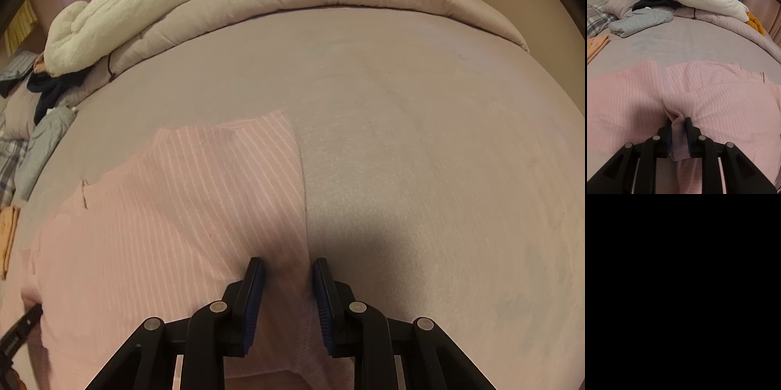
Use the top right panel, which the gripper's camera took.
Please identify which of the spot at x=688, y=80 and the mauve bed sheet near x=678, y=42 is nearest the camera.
The spot at x=688, y=80.

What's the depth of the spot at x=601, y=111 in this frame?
10.2 centimetres.

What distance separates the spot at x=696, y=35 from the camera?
23.4 centimetres.

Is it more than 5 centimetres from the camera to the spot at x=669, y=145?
Yes.

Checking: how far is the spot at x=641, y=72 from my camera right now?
13.0 centimetres.

